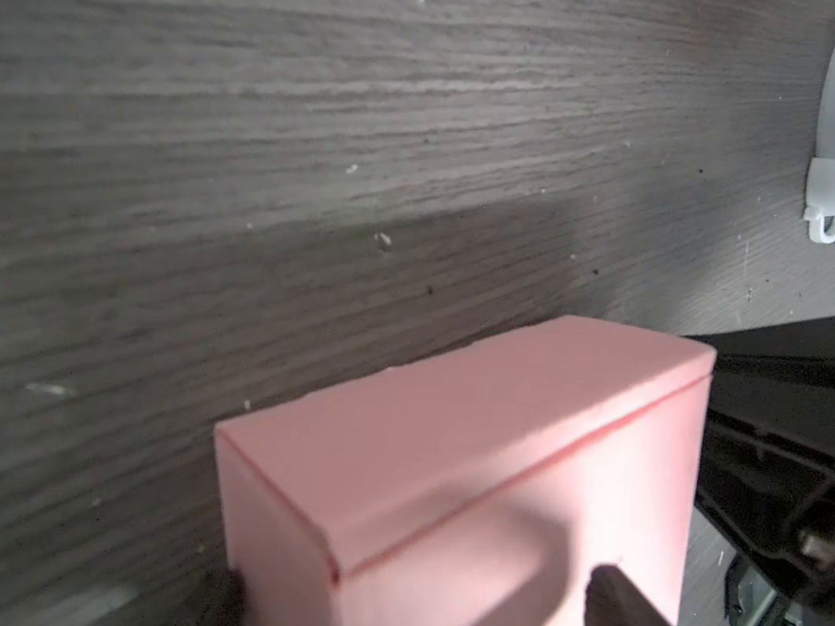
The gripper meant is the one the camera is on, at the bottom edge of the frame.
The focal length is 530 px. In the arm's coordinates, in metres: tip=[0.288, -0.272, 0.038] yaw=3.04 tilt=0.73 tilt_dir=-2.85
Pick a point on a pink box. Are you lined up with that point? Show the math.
Pink box: at (428, 495)
Going straight down, the gripper lands at: (404, 604)
Error right in the picture ≈ -0.008 m (measured in the arm's xy plane; from this camera angle, the point appears right of the landing spot)
Error up in the picture ≈ 0.029 m
Picture right, in the arm's axes = (cos(yaw), sin(yaw)) = (cos(3.04), sin(3.04)) = (-0.995, 0.101)
Picture up, in the arm's axes = (-sin(yaw), cos(yaw)) = (-0.101, -0.995)
Move = error right × picture right + error up × picture up = -0.008 × (-0.995, 0.101) + 0.029 × (-0.101, -0.995) = (0.005, -0.030) m
Goal = tip + move = (0.288, -0.272) + (0.005, -0.030) = (0.293, -0.302) m
Length of the move = √(0.005² + (-0.030)²) = 0.030 m
Lined up (within 0.02 m)? 0.030 ≥ 0.02, so no
